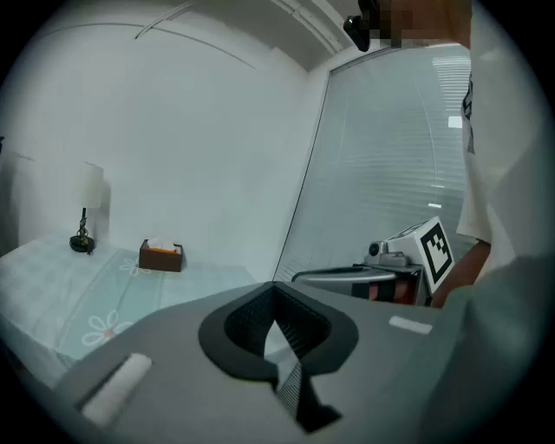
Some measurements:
Tell which is farther away: point [249, 146] or point [165, 272]. -> point [249, 146]
Point [247, 253] vs the box @ [161, 256]: how much deeper into the scene is the first? Give it in millimeters. Just the number. -> 405
Depth order question: does point [383, 131] come after point [166, 185] going away from the camera? Return a boolean. -> false
If you stretched a string from point [247, 253] straight to the box @ [161, 256], how long would it be? Give it in millimeters. Just the number. -> 516
Find the depth of point [274, 218]. Give it in millimeters. Just the number. -> 749
